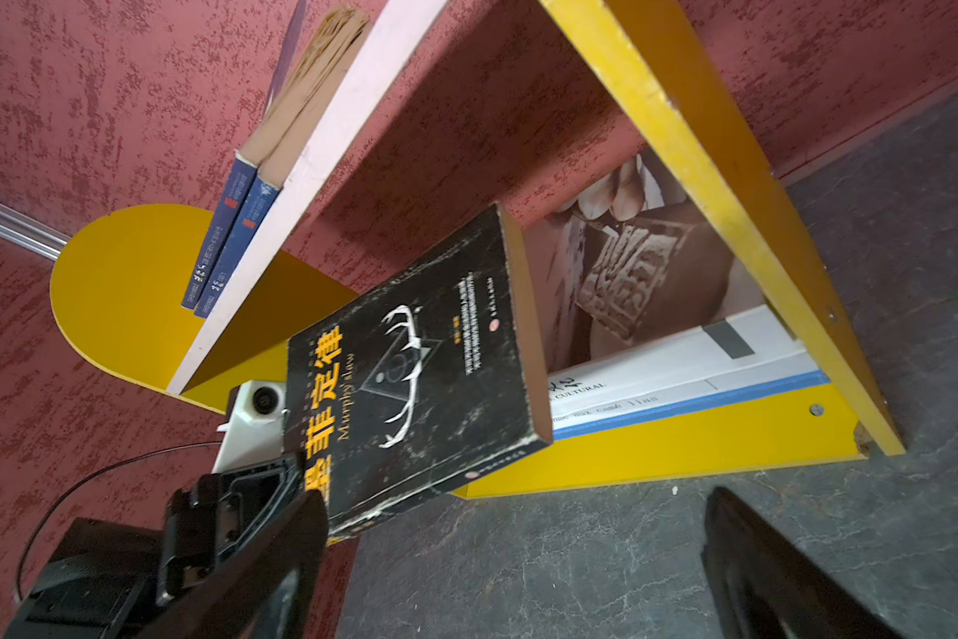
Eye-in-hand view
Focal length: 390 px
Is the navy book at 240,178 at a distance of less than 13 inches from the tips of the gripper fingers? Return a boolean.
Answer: true
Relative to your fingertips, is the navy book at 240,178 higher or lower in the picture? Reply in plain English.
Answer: The navy book at 240,178 is higher in the picture.
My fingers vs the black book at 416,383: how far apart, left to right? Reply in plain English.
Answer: Around 2.2 inches left.
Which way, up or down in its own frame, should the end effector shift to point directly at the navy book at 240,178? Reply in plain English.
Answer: It's up.
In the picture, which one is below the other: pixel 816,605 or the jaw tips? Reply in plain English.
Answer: In the picture, pixel 816,605 is below the jaw tips.
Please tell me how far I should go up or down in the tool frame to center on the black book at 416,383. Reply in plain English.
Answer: Go 2.3 inches down.
